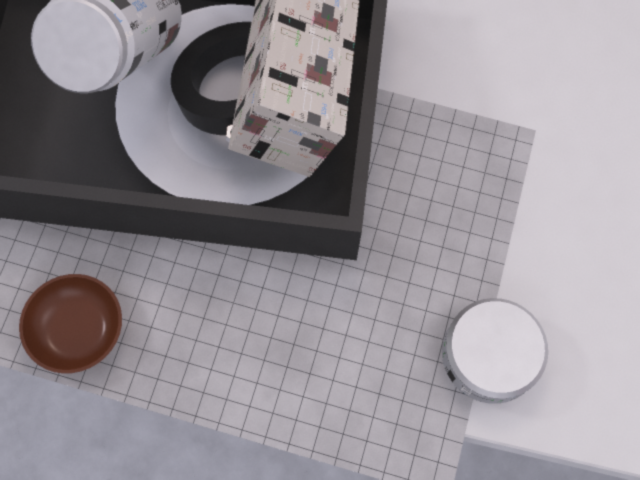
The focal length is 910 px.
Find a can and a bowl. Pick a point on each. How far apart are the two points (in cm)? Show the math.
Can: pixel (494, 350), depth ≈ 74.9 cm
Bowl: pixel (70, 323), depth ≈ 78.2 cm
Offset across the image ≈ 36.0 cm
Depth offset = 78.2 − 74.9 = 3.3 cm
Total distance = √(offset across the image² + depth offset²) = √(36.0² + 3.3²) = 36.2 cm
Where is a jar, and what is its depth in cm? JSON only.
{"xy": [101, 39], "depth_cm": 68.9}
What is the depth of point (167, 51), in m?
0.856
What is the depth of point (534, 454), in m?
0.767
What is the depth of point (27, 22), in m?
0.881
